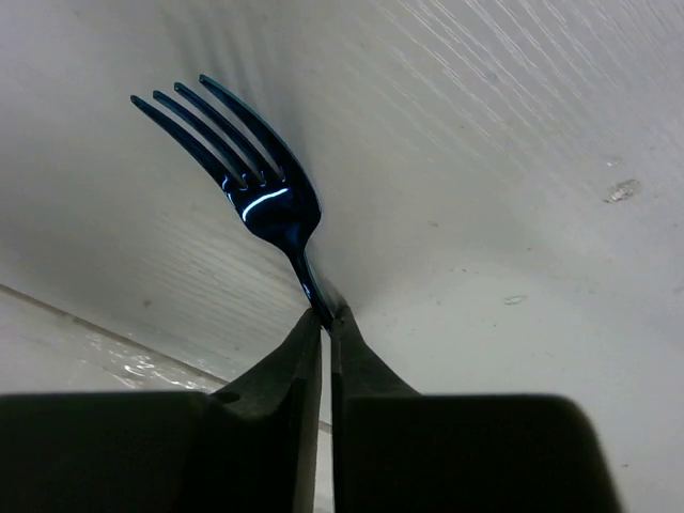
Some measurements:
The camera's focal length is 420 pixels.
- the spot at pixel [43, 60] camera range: 99 millimetres
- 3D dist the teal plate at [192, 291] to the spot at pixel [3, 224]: not found
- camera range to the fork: 112 millimetres
